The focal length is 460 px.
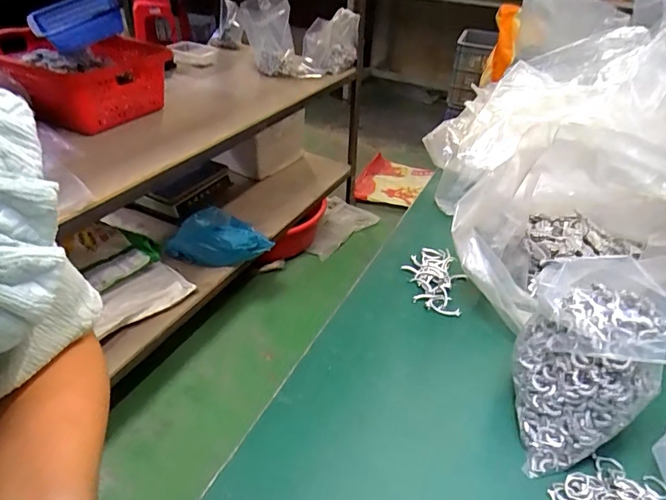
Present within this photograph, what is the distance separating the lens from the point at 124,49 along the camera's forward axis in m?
1.23

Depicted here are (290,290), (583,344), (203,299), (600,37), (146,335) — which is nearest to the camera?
(583,344)

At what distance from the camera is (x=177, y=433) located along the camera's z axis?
3.702ft

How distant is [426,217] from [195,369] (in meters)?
0.89

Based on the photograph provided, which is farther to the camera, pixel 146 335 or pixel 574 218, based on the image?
pixel 146 335

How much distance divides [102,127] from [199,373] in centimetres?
67.5

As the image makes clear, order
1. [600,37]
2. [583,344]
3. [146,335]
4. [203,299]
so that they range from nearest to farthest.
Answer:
[583,344] < [600,37] < [146,335] < [203,299]

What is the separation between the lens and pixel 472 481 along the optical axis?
322 mm

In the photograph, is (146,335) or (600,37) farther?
(146,335)

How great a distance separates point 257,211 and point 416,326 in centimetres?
118.9

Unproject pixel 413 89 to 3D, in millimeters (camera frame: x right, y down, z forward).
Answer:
(482, -961, 2734)

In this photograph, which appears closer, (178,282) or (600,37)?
(600,37)

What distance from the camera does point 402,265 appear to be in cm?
50.6

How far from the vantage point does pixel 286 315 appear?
4.688ft

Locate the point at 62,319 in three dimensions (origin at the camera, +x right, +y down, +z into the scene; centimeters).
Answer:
(-17.9, 4.5, 30.2)

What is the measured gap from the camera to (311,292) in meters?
1.54

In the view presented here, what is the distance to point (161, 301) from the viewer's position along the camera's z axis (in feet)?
3.80

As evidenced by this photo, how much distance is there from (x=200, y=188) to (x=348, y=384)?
1.20 metres

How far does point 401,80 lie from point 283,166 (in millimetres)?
1409

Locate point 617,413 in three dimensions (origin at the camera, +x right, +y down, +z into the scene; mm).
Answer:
(193, 111, 311)

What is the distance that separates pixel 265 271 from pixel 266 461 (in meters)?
1.25

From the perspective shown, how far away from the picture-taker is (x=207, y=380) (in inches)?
48.22

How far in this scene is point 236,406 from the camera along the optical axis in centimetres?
119.4
